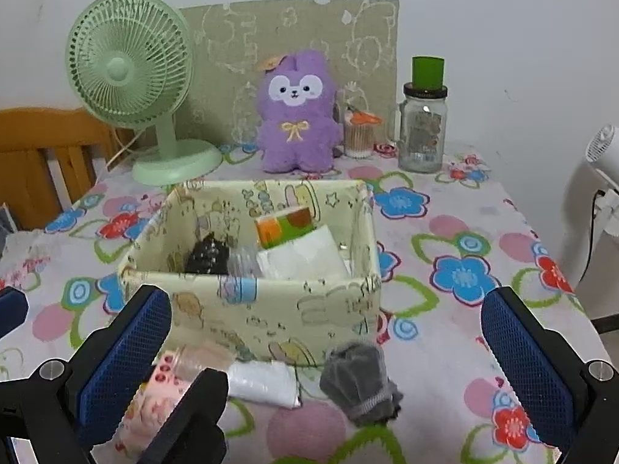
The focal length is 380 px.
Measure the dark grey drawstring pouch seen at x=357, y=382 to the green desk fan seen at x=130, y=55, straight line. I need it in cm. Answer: 49.5
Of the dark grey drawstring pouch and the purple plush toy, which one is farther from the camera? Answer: purple plush toy
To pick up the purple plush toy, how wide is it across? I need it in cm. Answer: 12.8
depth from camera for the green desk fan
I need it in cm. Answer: 46.2
